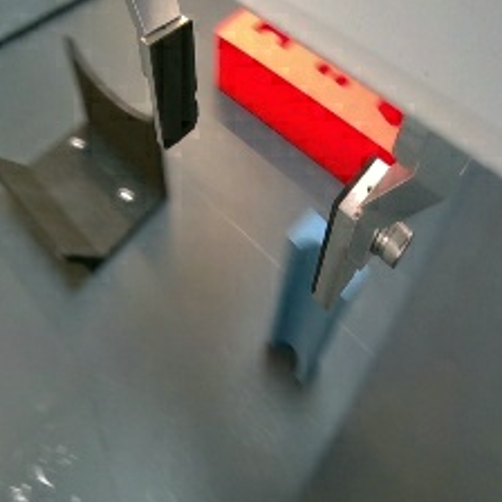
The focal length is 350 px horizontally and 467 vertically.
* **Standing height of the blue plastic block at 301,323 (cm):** 10
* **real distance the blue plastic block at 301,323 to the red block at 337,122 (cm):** 16
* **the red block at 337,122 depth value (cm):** 32
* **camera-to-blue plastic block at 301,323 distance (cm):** 24
